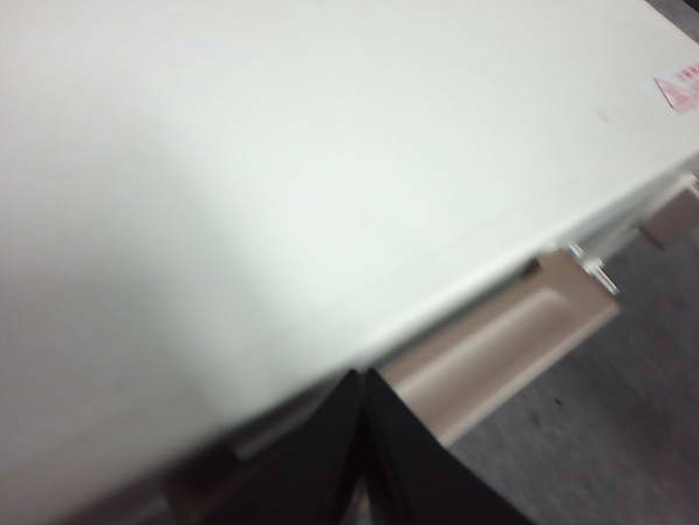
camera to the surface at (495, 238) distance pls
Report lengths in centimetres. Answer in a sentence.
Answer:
Measured from the camera, the surface at (495, 238) is 15.4 centimetres away.
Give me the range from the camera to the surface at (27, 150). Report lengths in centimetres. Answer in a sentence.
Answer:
The z-distance from the camera to the surface at (27, 150) is 14.1 centimetres.
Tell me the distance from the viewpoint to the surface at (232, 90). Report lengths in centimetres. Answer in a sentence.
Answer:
The distance from the camera to the surface at (232, 90) is 16.2 centimetres.
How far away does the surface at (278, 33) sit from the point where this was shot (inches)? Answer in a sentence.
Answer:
Relative to the camera, the surface at (278, 33) sits at a depth of 7.1 inches.
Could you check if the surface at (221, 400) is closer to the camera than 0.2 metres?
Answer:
Yes
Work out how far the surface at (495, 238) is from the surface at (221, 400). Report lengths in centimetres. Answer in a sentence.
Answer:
As the crow flies, the surface at (495, 238) to the surface at (221, 400) is 8.8 centimetres.
